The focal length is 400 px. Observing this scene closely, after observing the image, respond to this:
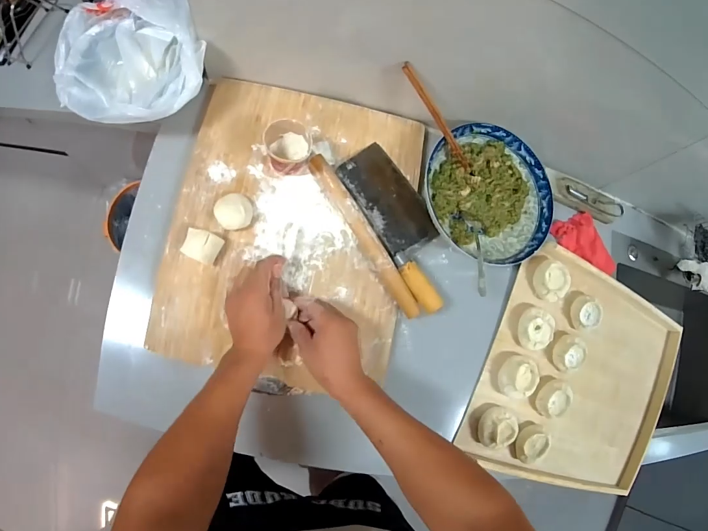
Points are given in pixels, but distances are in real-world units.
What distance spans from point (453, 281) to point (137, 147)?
0.968m

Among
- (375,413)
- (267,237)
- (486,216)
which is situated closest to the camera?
(375,413)

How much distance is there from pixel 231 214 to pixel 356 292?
8.38 inches

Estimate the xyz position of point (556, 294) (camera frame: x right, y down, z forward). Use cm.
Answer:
(35.1, 5.1, 62.5)

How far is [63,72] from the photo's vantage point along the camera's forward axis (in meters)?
0.482

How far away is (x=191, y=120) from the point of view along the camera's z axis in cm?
58.7

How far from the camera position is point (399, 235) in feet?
1.976

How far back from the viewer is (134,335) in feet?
1.741

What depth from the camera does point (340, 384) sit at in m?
0.466

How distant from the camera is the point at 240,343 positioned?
1.573 feet

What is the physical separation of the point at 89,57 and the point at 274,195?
415 mm

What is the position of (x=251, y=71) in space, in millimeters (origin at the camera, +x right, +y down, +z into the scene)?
(-165, -318, 584)

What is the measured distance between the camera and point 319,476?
98.6 cm

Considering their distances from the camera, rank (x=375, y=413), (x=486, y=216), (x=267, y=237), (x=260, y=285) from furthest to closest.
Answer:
(x=486, y=216) → (x=267, y=237) → (x=260, y=285) → (x=375, y=413)

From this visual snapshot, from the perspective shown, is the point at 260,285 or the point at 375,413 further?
the point at 260,285

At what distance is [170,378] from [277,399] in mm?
170

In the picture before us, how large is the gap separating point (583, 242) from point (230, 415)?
2.193 feet

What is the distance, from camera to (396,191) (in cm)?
61.3

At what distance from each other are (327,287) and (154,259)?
0.886 feet

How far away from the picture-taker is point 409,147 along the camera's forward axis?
63.4cm

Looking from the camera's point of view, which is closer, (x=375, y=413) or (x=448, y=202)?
(x=375, y=413)

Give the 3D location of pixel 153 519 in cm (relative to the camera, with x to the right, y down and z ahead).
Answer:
(-16.7, 22.1, 25.9)
